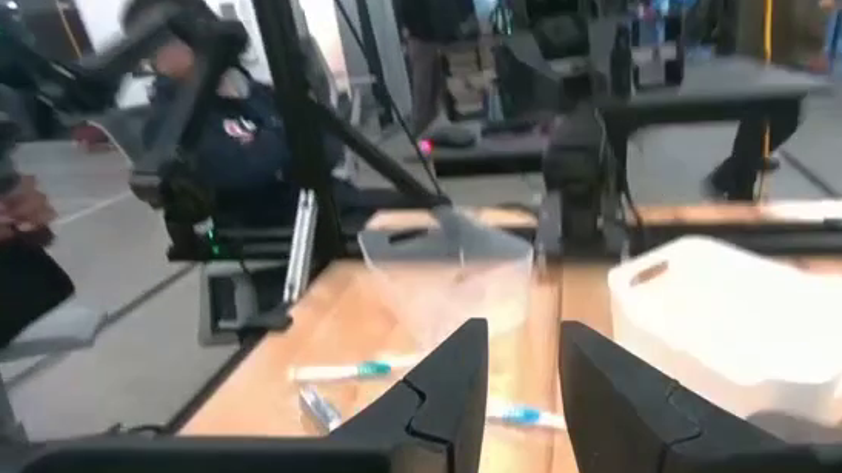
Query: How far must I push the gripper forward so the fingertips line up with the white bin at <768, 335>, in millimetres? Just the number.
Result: 315
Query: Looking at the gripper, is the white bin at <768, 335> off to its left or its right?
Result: right
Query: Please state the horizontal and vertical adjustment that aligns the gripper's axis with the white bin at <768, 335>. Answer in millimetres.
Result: right by 256 / down by 182
